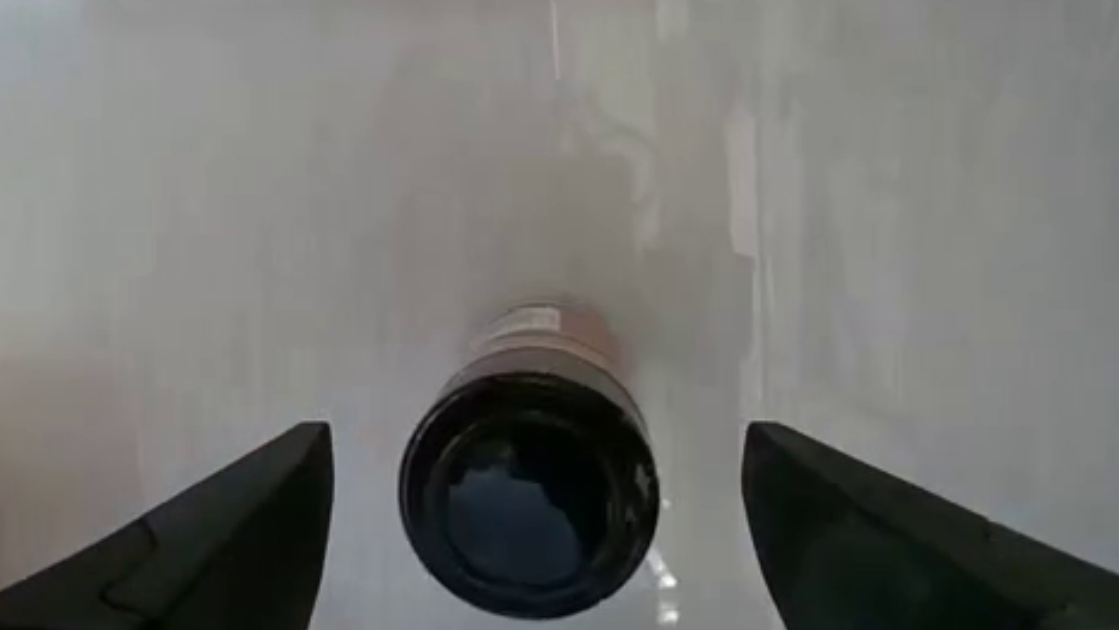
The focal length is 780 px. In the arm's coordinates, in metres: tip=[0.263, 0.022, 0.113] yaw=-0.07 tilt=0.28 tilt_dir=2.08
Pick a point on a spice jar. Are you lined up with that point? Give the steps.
Spice jar: at (530, 498)
Where the gripper would land: (553, 431)
Offset right in the image ≈ -0.003 m
Offset up in the image ≈ -0.010 m
Image right, in the arm's axes = (cos(yaw), sin(yaw)) = (cos(-0.07), sin(-0.07)) = (0.998, -0.070)
Image up, in the arm's axes = (-sin(yaw), cos(yaw)) = (0.070, 0.998)
Move = offset right · image right + offset up · image up = -0.003 · (0.998, -0.070) + (-0.010) · (0.070, 0.998) = (-0.004, -0.010) m
Goal = tip + move = (0.263, 0.022) + (-0.004, -0.010) = (0.259, 0.012) m
Distance to move = √((-0.004)² + (-0.010)²) = 0.011 m
Lined up (within 0.02 m)? 0.011 < 0.02, so yes
